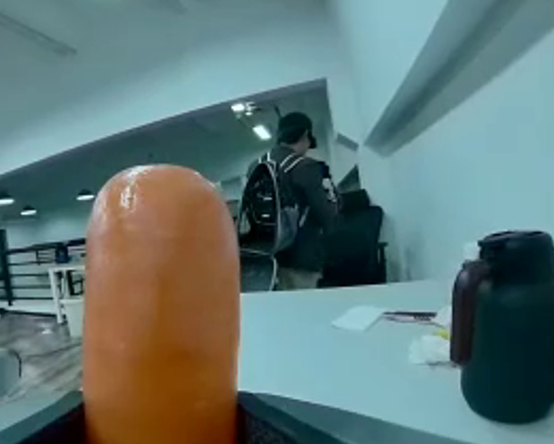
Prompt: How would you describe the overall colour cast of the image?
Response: The image has a cool, bluish-green tint.

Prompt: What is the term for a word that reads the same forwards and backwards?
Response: A palindrome

Prompt: Depth reading at pixel (x=389, y=313)? A rough figure will do.
Response: Around 0.8 meters

Prompt: Ranking pixel (x=54, y=7) and pixel (x=170, y=243) by distance from the camera, which comes out farther?
Response: Pixel (x=54, y=7)

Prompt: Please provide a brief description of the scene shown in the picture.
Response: A rounded orange object stands close to the camera in front of a table with a dark jug and some papers, while a person wearing a backpack stands in the background of an indoor space.

Prompt: Which is farther out, pixel (x=196, y=71) or the carrot @ (x=164, y=404)?
Response: Pixel (x=196, y=71)

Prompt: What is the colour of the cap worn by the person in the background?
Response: Black

